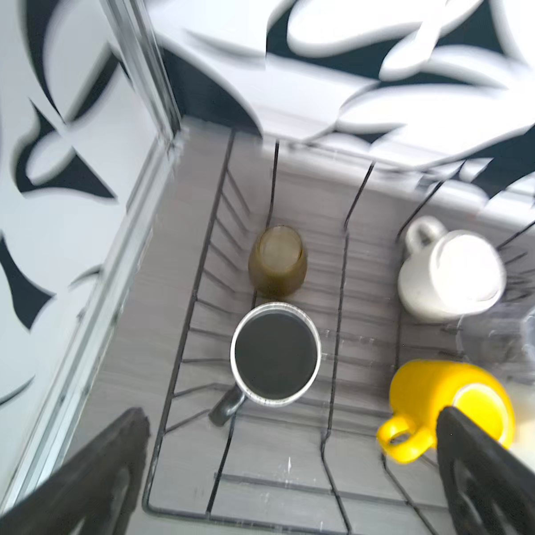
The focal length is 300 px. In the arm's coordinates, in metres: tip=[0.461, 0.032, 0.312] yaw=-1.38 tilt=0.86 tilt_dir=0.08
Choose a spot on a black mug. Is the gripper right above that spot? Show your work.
Black mug: pixel (276, 348)
Where the gripper would land: (263, 401)
Offset right in the image ≈ 0.010 m
Offset up in the image ≈ 0.040 m
Image right, in the arm's axes = (cos(yaw), sin(yaw)) = (cos(-1.38), sin(-1.38)) = (0.190, -0.982)
Image up, in the arm's axes = (-sin(yaw), cos(yaw)) = (0.982, 0.190)
Move = offset right · image right + offset up · image up = 0.010 · (0.190, -0.982) + 0.040 · (0.982, 0.190) = (0.041, -0.002) m
Target = tip + move = (0.461, 0.032) + (0.041, -0.002) = (0.502, 0.030) m
Distance to move = √(0.041² + (-0.002)²) = 0.041 m
Lined up (within 0.02 m)? 0.041 ≥ 0.02, so no
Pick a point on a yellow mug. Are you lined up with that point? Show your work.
Yellow mug: pixel (430, 385)
Where the gripper would land: (263, 401)
Offset right in the image ≈ 0.158 m
Offset up in the image ≈ 0.010 m
Image right, in the arm's axes = (cos(yaw), sin(yaw)) = (cos(-1.38), sin(-1.38)) = (0.190, -0.982)
Image up, in the arm's axes = (-sin(yaw), cos(yaw)) = (0.982, 0.190)
Move = offset right · image right + offset up · image up = 0.158 · (0.190, -0.982) + 0.010 · (0.982, 0.190) = (0.040, -0.153) m
Target = tip + move = (0.461, 0.032) + (0.040, -0.153) = (0.501, -0.121) m
Distance to move = √(0.040² + (-0.153)²) = 0.158 m
Lined up (within 0.02 m)? 0.158 ≥ 0.02, so no
